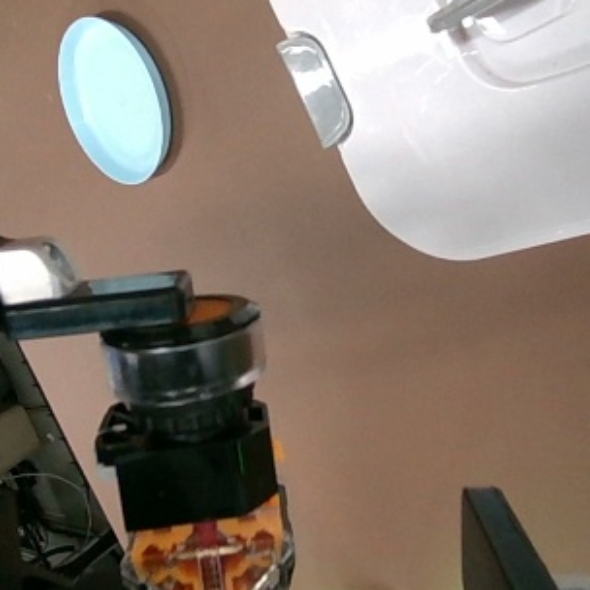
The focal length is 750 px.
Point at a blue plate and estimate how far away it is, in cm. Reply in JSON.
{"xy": [115, 96], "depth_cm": 82.9}
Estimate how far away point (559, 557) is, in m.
0.644
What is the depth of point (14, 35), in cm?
95.0
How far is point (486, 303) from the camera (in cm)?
59.6
